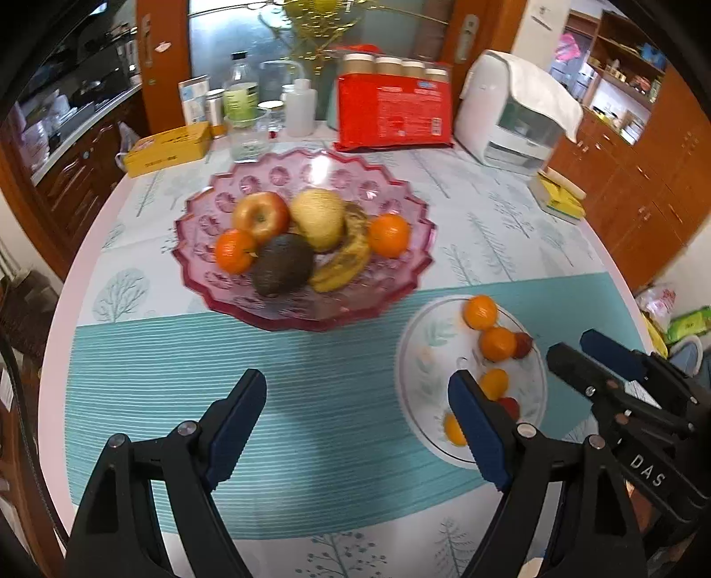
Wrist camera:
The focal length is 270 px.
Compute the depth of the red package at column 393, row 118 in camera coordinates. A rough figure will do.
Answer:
44 centimeters
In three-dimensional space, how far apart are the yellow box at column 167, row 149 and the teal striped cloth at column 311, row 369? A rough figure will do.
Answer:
50 centimeters
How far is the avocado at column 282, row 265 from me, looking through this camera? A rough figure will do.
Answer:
24 centimeters
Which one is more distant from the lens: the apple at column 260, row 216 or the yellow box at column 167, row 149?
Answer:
The yellow box
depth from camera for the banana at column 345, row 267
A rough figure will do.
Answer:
27 centimeters
